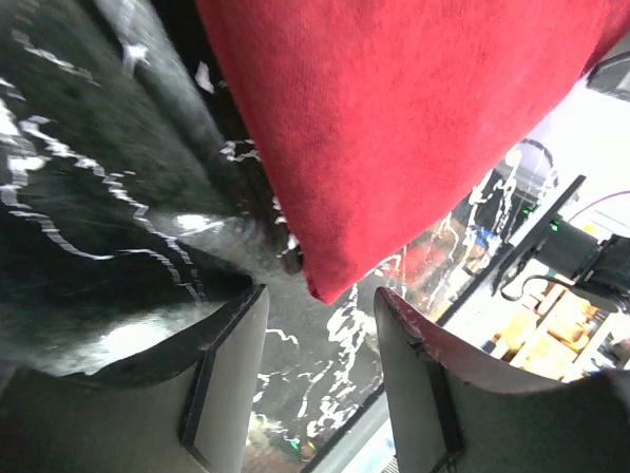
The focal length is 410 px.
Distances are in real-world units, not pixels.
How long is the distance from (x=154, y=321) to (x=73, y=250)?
0.039 m

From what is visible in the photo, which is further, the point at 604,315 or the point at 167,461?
the point at 604,315

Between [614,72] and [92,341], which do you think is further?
[614,72]

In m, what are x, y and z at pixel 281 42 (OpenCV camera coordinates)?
(-0.007, -0.038, 0.080)

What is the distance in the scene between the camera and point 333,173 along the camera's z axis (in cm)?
11.0

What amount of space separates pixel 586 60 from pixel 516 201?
7.75 inches

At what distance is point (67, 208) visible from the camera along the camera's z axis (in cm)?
8.5

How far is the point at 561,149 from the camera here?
0.385 m

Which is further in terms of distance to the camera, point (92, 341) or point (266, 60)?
point (92, 341)

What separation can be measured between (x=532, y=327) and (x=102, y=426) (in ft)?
13.674

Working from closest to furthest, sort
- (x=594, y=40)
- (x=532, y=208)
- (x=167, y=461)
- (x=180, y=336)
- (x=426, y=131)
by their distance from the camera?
1. (x=167, y=461)
2. (x=180, y=336)
3. (x=426, y=131)
4. (x=594, y=40)
5. (x=532, y=208)

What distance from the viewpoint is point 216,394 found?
0.285ft

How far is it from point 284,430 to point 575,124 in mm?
359

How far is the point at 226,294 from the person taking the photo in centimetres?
13.9

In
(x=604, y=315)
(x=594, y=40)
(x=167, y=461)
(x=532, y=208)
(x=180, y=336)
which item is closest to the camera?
(x=167, y=461)

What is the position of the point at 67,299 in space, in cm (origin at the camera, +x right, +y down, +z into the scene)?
(-5.8, 1.5, 9.6)

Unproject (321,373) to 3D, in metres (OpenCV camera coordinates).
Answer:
(0.004, 0.084, 0.253)

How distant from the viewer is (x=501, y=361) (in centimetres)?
8.0

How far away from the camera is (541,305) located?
3768mm

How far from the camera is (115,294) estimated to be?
10.6cm

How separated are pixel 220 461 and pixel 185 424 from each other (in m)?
0.029

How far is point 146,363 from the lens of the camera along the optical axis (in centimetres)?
7.4

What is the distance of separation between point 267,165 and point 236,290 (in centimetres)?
5.2
